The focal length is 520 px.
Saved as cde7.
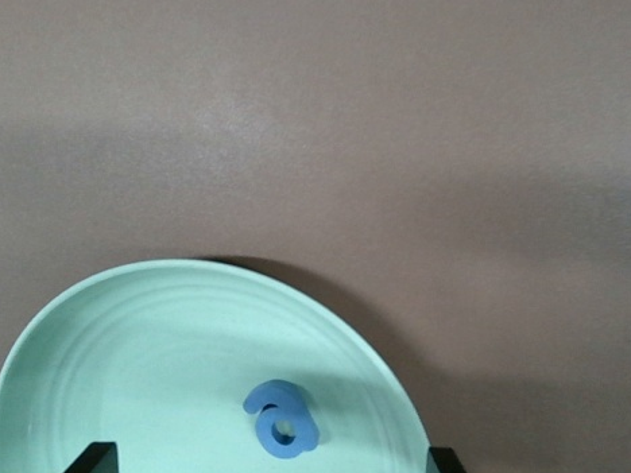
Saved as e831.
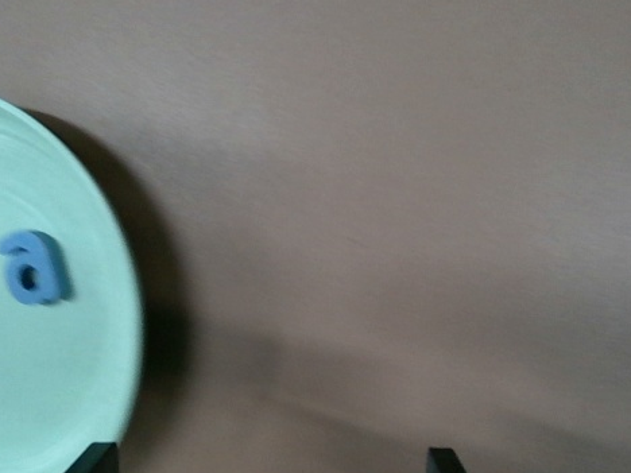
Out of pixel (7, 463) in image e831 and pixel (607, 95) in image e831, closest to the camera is pixel (607, 95) in image e831.
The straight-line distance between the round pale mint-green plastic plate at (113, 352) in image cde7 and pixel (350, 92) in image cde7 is 0.154 m.
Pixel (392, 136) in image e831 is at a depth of 0.212 m.
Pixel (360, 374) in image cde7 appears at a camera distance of 0.210 m.
